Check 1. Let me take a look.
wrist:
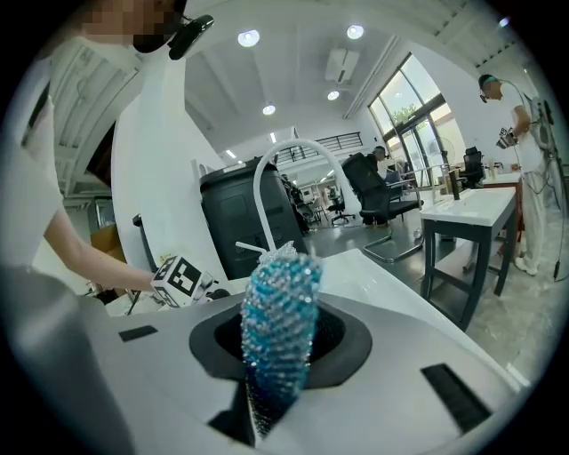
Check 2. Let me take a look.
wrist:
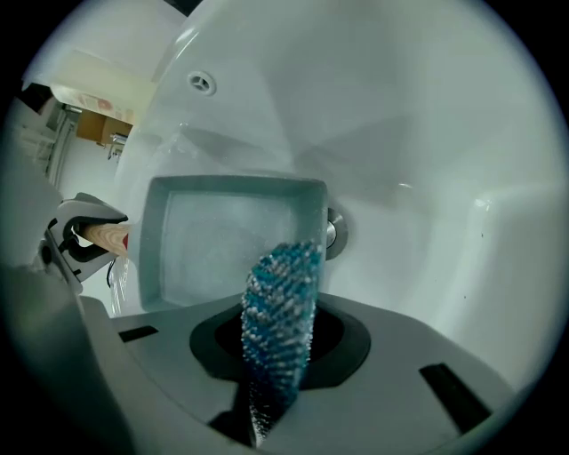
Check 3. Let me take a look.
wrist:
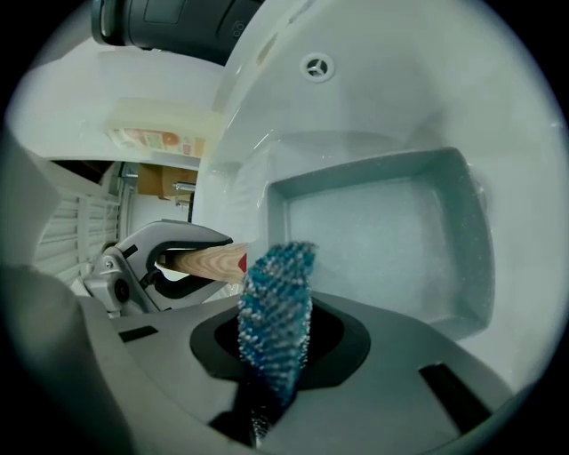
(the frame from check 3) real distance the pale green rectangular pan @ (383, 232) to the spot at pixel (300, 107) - 0.149m
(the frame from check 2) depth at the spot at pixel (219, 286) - 0.142m
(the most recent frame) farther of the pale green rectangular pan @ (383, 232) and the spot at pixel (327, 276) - The spot at pixel (327, 276)
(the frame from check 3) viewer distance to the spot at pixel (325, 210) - 0.139m
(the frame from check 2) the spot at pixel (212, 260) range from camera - 0.143m
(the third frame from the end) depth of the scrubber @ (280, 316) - 0.062m
